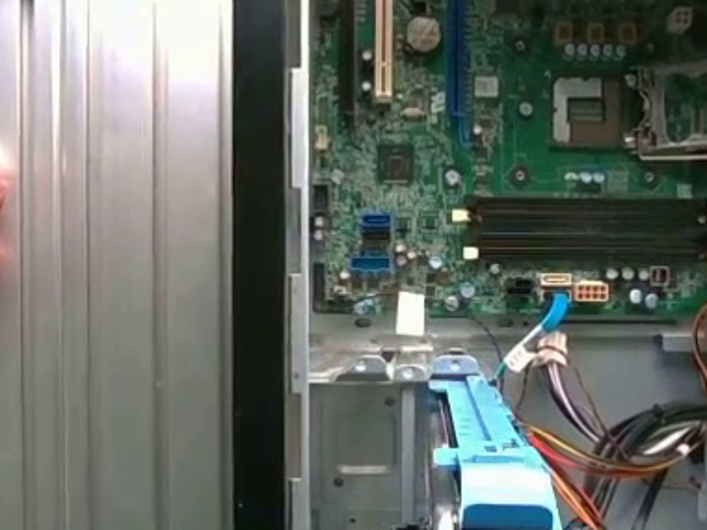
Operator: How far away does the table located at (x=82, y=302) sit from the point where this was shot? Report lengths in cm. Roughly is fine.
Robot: ~46cm
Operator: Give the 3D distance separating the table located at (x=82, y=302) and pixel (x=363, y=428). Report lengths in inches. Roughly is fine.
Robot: ~7in
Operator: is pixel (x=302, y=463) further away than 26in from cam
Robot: no
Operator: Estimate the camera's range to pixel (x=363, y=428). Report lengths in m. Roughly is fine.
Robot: ~0.44m
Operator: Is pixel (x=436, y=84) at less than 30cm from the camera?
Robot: no
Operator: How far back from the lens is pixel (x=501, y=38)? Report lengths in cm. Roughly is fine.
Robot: ~42cm
